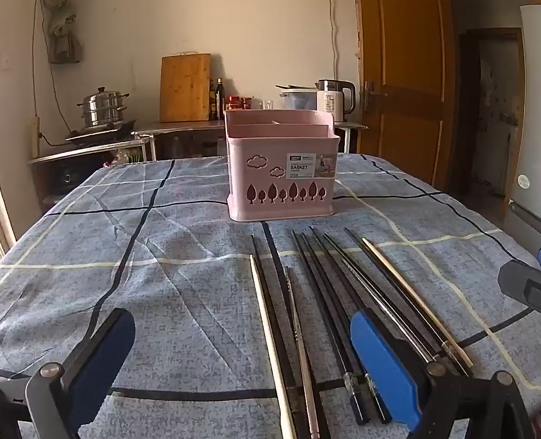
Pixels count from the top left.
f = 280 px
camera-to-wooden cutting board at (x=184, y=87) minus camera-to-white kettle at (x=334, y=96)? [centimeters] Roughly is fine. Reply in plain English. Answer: It's 21 cm farther away.
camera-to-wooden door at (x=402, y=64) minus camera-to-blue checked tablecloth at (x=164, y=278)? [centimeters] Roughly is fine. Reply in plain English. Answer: It's 112 cm farther away.
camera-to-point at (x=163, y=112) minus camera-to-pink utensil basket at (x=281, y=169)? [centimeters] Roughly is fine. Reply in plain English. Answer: It's 120 cm farther away.
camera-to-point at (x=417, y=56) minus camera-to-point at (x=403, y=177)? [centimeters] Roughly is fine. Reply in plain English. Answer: It's 76 cm farther away.
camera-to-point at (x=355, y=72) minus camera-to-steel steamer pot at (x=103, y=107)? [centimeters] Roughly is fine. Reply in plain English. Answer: It's 48 cm farther away.
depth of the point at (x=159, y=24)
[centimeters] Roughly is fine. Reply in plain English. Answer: Its depth is about 136 cm.
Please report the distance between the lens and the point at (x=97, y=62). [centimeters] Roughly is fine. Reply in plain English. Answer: Approximately 135 cm.
